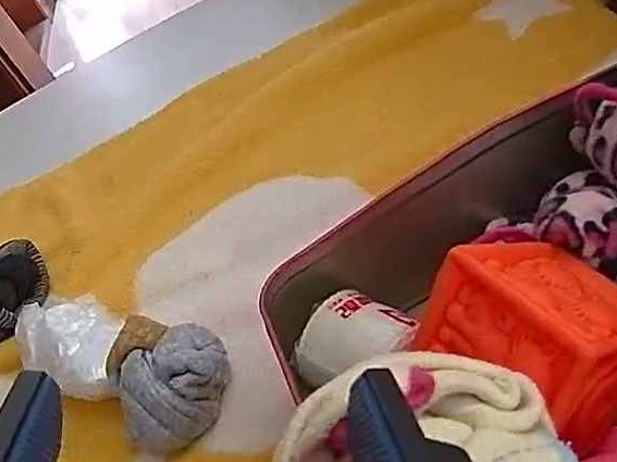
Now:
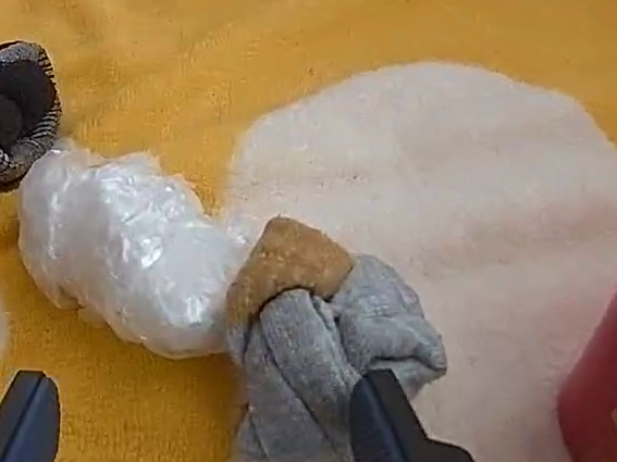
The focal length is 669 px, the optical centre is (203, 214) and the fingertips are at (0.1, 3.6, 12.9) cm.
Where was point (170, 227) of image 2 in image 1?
[85, 332]
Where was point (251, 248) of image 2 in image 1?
[118, 334]
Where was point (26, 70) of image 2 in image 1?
[14, 260]
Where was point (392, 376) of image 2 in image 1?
[177, 383]
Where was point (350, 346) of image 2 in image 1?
[157, 372]
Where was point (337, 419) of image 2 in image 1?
[159, 410]
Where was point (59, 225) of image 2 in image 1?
[33, 344]
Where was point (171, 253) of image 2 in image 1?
[84, 345]
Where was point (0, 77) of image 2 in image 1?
out of view
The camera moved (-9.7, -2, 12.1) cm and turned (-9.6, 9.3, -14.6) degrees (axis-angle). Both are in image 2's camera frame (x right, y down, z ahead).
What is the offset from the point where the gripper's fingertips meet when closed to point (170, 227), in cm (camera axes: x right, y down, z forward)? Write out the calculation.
Match in image 1: (85, 332)
Lens distortion: small
With the camera's turn undone = (85, 332) rotated by (9.6, -9.3, 14.6) degrees = (-41, 174)
Parallax in x = -41 - 170 = -211 px
Pixels from centre = -41 - 203 = -244 px
Depth = (focal length * move right - pixels from centre * move ahead) / parallax = (669 * (-9.7) - (-244) * 12.1) / (-211) = (-6489.3 - (-2952.4)) / (-211) = -3536.9 / (-211) = 16.8 cm
Right of the camera = (x - centre x) * depth / focal length = (170 - 203) * 16.8 / 669 = -0.8 cm
Down from the camera = (y - centre y) * depth / focal length = (227 - 214) * 16.8 / 669 = 0.3 cm
From the fingertips = (right, down, depth) - fingertips = (-0.8, 0.3, 16.8) - (0.1, 3.6, 12.9) = (-0.9, -3.3, 3.9) cm
Between the fingers? no
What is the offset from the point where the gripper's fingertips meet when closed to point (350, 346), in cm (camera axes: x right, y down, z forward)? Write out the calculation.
Match in image 1: (157, 372)
Lens distortion: small
With the camera's turn undone = (157, 372) rotated by (9.6, -9.3, 14.6) degrees = (24, 230)
Parallax in x = 24 - 350 = -326 px
Pixels from centre = 24 - 203 = -179 px
Depth = (focal length * move right - pixels from centre * move ahead) / parallax = (669 * (-9.7) - (-179) * 12.1) / (-326) = (-6489.3 - (-2165.9)) / (-326) = -4323.4 / (-326) = 13.3 cm
Right of the camera = (x - centre x) * depth / focal length = (350 - 203) * 13.3 / 669 = 2.9 cm
Down from the camera = (y - centre y) * depth / focal length = (346 - 214) * 13.3 / 669 = 2.6 cm
From the fingertips = (right, down, depth) - fingertips = (2.9, 2.6, 13.3) - (0.1, 3.6, 12.9) = (2.8, -1.0, 0.4) cm
Between the fingers? maybe
